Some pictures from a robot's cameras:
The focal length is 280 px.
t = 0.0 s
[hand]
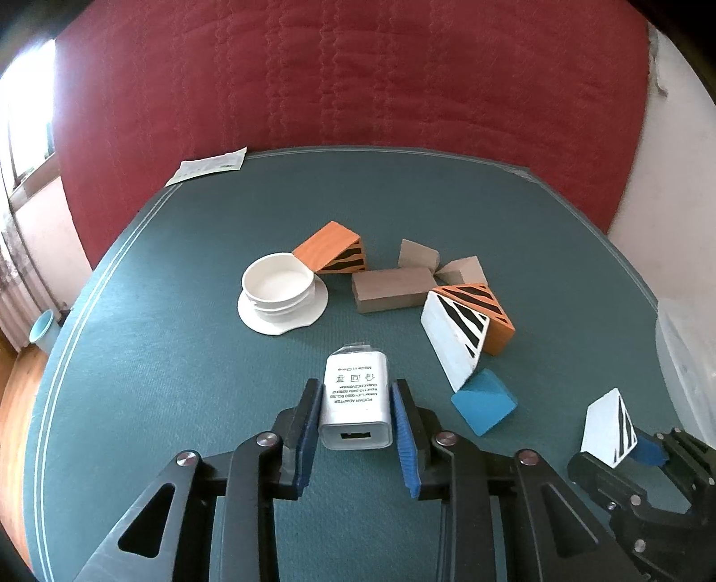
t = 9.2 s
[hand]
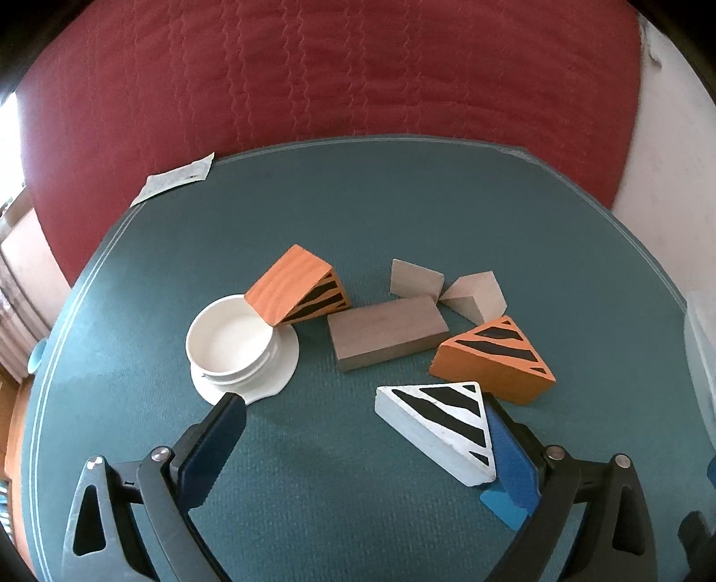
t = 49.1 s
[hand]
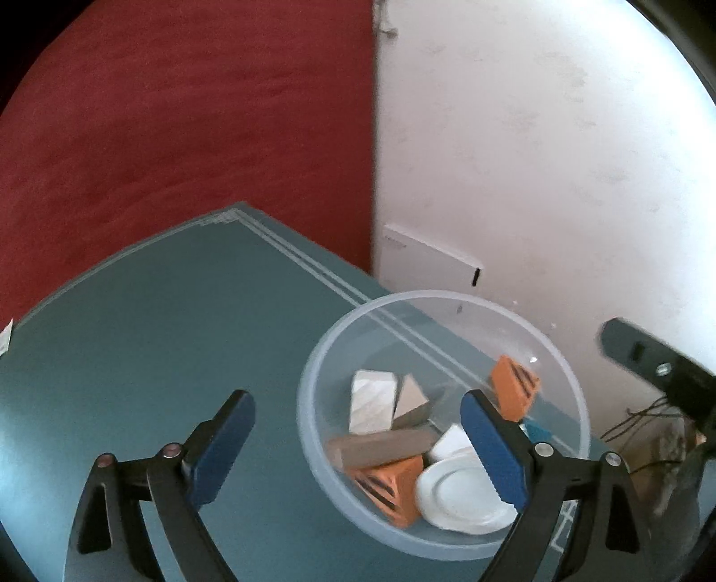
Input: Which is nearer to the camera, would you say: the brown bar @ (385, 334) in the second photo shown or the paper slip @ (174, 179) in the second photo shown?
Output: The brown bar is the nearer one.
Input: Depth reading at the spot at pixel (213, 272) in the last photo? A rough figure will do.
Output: Roughly 35 cm from the viewpoint.
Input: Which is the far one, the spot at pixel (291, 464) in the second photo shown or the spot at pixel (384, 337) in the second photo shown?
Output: The spot at pixel (384, 337) in the second photo shown, by depth.
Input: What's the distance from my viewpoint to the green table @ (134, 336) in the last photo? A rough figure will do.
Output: Estimated at 25 cm.
